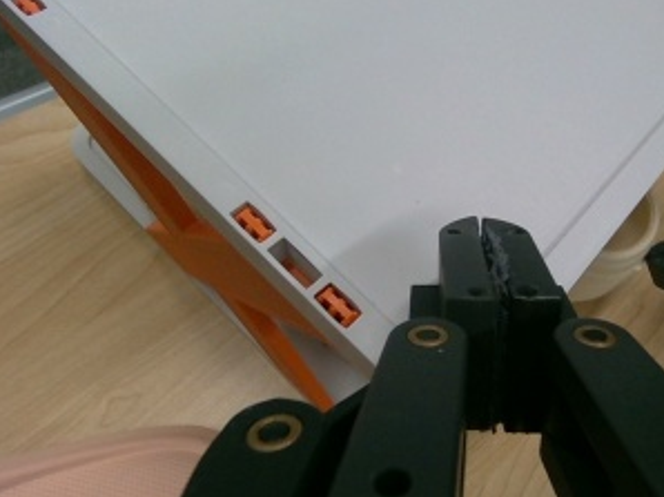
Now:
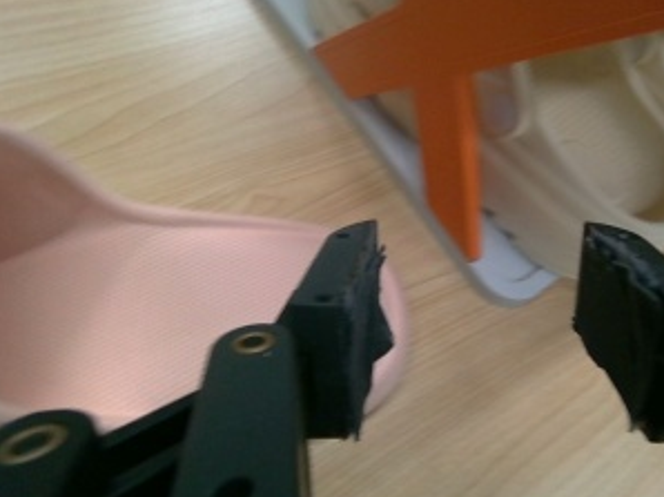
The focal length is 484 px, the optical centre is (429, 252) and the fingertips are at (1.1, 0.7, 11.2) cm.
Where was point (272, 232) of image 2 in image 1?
[122, 457]
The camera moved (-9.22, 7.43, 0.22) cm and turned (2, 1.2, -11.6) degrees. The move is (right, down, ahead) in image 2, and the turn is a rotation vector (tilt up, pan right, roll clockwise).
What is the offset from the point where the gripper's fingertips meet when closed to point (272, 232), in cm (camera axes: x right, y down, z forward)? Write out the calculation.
Same point in image 1: (122, 457)
Lens distortion: small
Corrected for the turn = (122, 457) rotated by (-2, -1.2, 11.6) degrees = (65, 411)
Disparity in x = 65 - 272 = -207 px
Pixels from centre = 65 - 429 = -364 px
Depth = (focal length * move right - pixels from centre * move ahead) / disparity = (484 * (-9.22) - (-364) * 0.22) / (-207) = (-4462.48 - (-80.08)) / (-207) = -4382.4 / (-207) = 21.2 cm
Right of the camera = (x - centre x) * depth / focal length = (272 - 429) * 21.2 / 484 = -6.9 cm
Down from the camera = (y - centre y) * depth / focal length = (232 - 252) * 21.2 / 484 = -0.9 cm
Offset = (right, down, depth) - fingertips = (-6.9, -0.9, 21.2) - (1.1, 0.7, 11.2) = (-8.0, -1.6, 10.0) cm
Between the fingers? no
